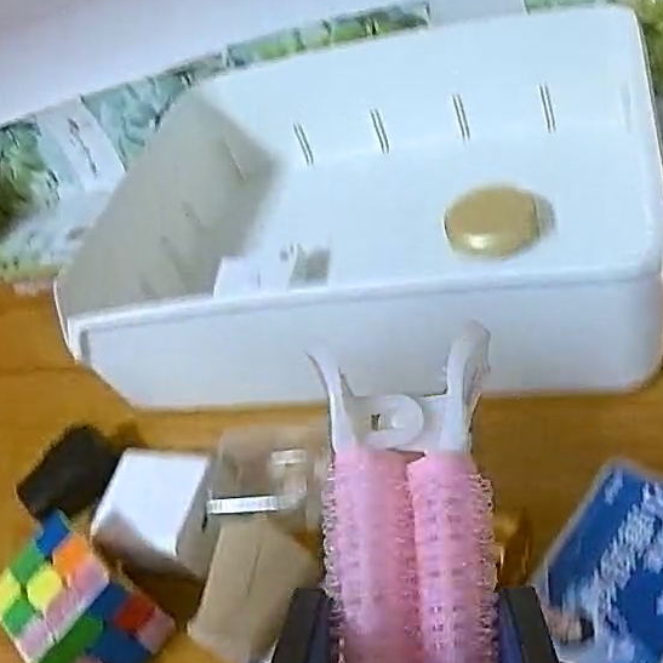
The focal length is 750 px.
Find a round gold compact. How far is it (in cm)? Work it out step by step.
Location: (496, 218)
Endpoints: (444, 221), (541, 221)
Apparent size = 541 − 444 = 97 px
Physical size ≈ 5.5 cm
Distance from the camera = focal length × physical size ÷ apparent size = 750 × 5.5 ÷ 97 = 42.5 cm
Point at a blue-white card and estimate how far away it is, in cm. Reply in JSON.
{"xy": [630, 579], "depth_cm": 24.6}
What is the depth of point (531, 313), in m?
0.292
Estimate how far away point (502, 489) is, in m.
0.323
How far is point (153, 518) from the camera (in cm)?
32.6
